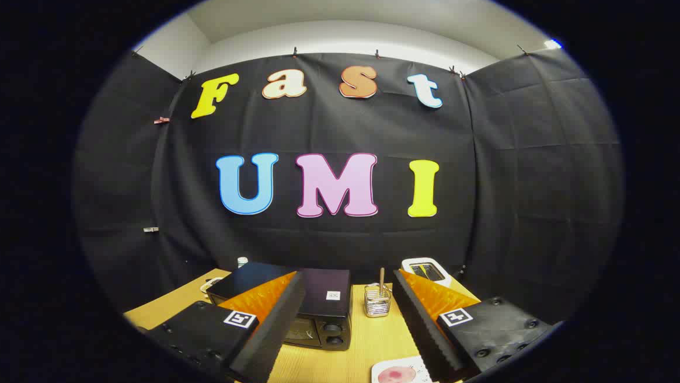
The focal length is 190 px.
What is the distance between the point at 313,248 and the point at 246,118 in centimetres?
82.2

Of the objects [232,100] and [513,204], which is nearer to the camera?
[513,204]

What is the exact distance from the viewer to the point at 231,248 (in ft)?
2.664

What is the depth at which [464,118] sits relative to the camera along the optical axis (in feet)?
3.001

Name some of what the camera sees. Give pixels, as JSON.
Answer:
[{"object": "table", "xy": [328, 366]}]

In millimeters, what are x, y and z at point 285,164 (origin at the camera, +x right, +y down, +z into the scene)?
(-251, -143, 850)

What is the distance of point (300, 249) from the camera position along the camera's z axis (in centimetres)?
82.6

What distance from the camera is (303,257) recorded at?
824mm

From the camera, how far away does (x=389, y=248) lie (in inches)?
33.10

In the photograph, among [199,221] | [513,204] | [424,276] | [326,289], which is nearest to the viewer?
[326,289]

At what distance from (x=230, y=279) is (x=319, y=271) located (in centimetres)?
25.7

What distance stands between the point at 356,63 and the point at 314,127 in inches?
22.64

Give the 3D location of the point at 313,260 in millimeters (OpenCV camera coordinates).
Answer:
(-127, 364, 825)

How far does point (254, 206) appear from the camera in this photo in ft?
2.730

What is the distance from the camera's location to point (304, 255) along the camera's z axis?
0.825m

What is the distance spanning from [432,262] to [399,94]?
3.169 ft

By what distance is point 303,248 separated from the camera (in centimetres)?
82.7

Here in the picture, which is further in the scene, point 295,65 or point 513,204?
point 295,65
